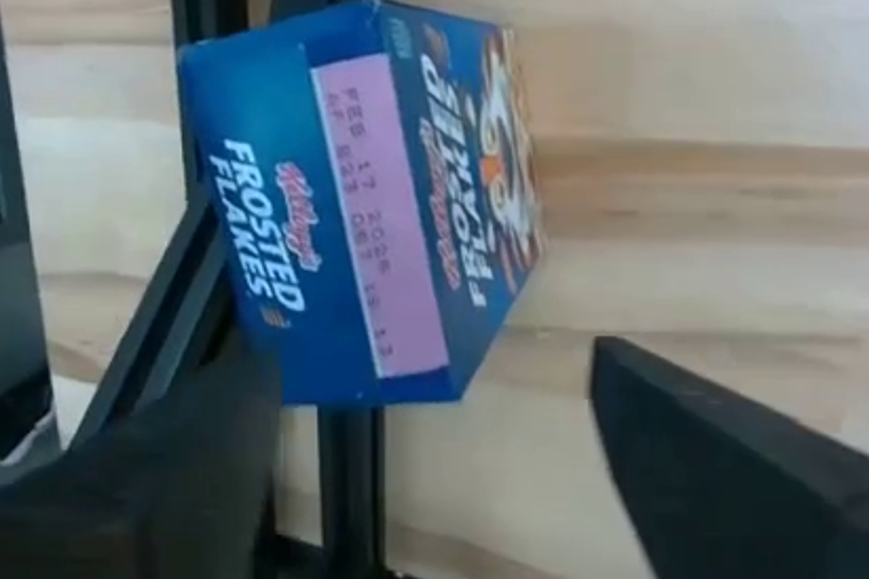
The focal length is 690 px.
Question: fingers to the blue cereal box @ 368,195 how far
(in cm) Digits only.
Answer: 3.3

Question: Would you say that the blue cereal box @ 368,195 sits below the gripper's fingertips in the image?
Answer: no

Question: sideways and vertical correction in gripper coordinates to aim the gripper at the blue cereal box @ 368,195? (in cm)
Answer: 1.1 left and 2.2 up

